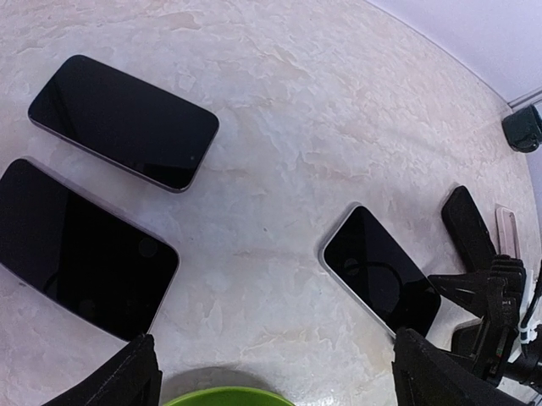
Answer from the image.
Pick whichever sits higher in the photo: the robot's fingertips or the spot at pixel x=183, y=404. the robot's fingertips
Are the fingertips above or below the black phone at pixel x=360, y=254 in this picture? below
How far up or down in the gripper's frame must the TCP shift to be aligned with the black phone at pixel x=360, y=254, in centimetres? down by 6.7
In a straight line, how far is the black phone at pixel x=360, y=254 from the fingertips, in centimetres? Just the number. 18.0
